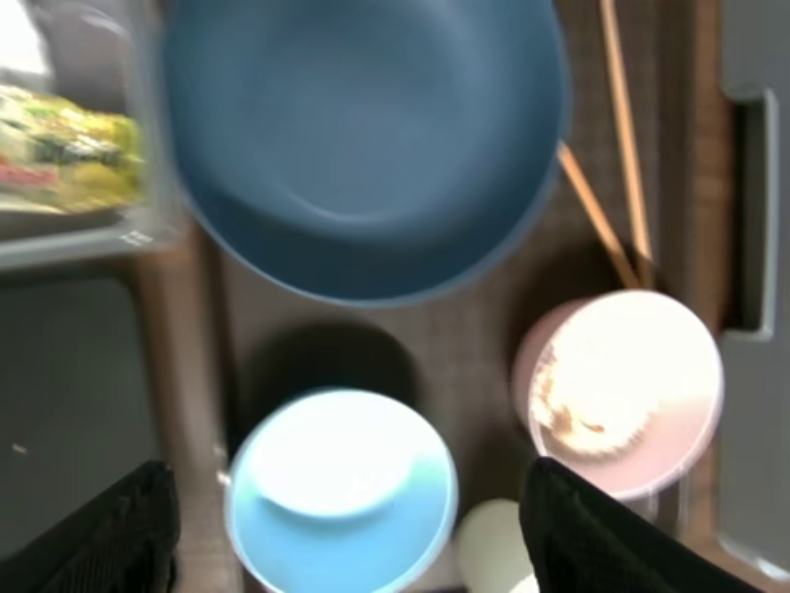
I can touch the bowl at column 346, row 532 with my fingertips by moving 0in right, 8in down and 6in forward.
